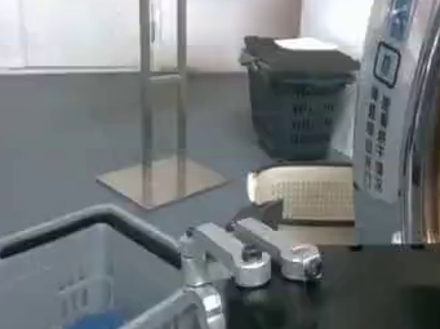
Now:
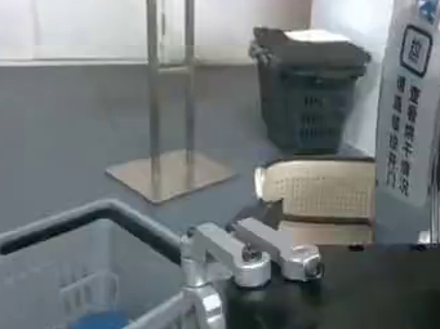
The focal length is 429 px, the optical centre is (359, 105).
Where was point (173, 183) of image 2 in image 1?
[165, 190]
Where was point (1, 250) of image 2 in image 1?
[1, 255]
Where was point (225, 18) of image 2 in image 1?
[216, 27]
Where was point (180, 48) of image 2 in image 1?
[172, 56]
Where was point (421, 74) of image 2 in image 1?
[391, 85]
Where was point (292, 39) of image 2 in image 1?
[282, 47]
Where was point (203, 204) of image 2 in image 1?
[195, 209]
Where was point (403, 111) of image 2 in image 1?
[376, 118]
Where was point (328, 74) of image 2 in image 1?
[317, 82]
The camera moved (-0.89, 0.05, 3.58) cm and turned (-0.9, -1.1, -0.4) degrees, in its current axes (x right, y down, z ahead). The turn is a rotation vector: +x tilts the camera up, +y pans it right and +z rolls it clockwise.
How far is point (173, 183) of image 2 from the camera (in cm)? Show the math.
In image 1: (165, 190)
Lens distortion: small
Corrected for the turn = (165, 190) rotated by (0.9, 1.1, 0.4) degrees = (175, 181)
Parallax in x = 175 - 173 = 2 px, too small to triangulate
Depth: about 127.7 cm
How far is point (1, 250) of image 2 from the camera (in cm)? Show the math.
In image 1: (1, 255)
Lens distortion: too large to triangulate
Depth: about 59.9 cm
